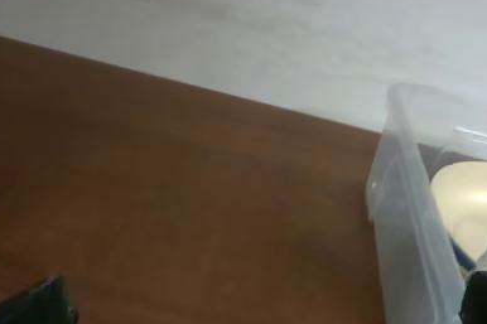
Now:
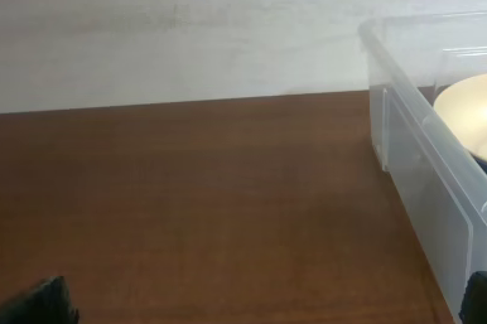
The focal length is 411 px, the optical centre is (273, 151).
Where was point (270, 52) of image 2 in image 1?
[298, 69]
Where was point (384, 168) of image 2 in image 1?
[370, 217]
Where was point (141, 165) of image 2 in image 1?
[150, 144]
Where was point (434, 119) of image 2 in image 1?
[434, 214]
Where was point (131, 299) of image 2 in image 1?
[117, 277]
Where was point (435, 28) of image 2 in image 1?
[455, 107]
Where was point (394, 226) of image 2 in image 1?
[364, 276]
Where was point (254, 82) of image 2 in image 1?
[273, 91]
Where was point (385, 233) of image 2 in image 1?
[355, 281]
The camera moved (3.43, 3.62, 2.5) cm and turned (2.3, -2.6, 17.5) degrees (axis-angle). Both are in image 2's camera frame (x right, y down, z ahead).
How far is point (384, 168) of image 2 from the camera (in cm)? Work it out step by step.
Same point in image 1: (370, 217)
Lens distortion: small
With the camera's turn undone = (370, 217) rotated by (-2.3, 2.6, -17.5) degrees = (409, 199)
Shift in y = 199 - 168 = 31 px
Pixels from centre = 199 - 151 = 48 px
Depth = (focal length * move down - pixels from centre * move ahead) / shift = (411 * 3.62 - 48 * 2.5) / 31 = (1487.82 - 120) / 31 = 1367.82 / 31 = 44.1 cm
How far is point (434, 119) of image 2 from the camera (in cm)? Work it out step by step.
Same point in image 1: (434, 214)
Lens distortion: small
With the camera's turn undone = (434, 214) rotated by (-2.3, 2.6, -17.5) degrees = (471, 177)
Shift in y = 177 - 119 = 58 px
Pixels from centre = 177 - 151 = 26 px
Depth = (focal length * move down - pixels from centre * move ahead) / shift = (411 * 3.62 - 26 * 2.5) / 58 = (1487.82 - 65) / 58 = 1422.82 / 58 = 24.5 cm
